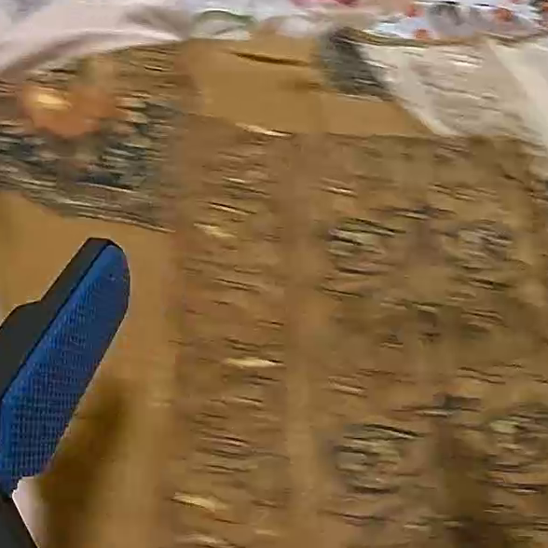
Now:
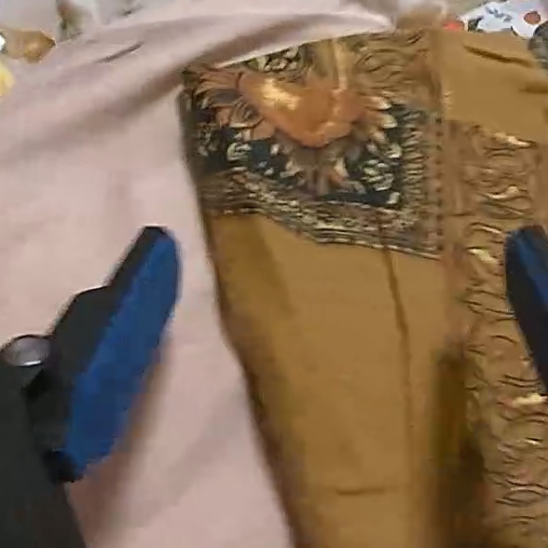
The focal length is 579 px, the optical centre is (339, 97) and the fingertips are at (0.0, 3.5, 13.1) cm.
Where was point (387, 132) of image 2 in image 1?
[138, 127]
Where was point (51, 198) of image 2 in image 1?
out of view
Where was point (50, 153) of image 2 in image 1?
out of view
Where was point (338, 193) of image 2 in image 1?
[86, 177]
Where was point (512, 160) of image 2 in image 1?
[263, 149]
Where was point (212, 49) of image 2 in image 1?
[6, 67]
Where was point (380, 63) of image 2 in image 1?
[141, 70]
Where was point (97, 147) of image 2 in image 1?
out of view
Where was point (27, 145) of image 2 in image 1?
out of view
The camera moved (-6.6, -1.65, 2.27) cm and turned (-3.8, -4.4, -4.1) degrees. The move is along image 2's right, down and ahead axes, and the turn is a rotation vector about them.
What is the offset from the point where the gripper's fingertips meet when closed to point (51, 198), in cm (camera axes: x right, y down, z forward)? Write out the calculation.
Same point in image 1: out of view, so can't triangulate
Depth ≈ 14.4 cm
Right of the camera ≈ -8.0 cm
Down from the camera ≈ 2.8 cm
Offset = (right, down, depth) - fingertips = (-8.0, 2.8, 14.4) - (0.0, 3.5, 13.1) = (-8.0, -0.7, 1.3) cm
Between the fingers? no
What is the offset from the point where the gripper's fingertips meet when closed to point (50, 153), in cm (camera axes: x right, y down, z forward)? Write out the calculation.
Same point in image 1: out of view, so can't triangulate
Depth ≈ 15.2 cm
Right of the camera ≈ -8.4 cm
Down from the camera ≈ 1.6 cm
Offset = (right, down, depth) - fingertips = (-8.4, 1.6, 15.2) - (0.0, 3.5, 13.1) = (-8.4, -1.9, 2.1) cm
Between the fingers? no
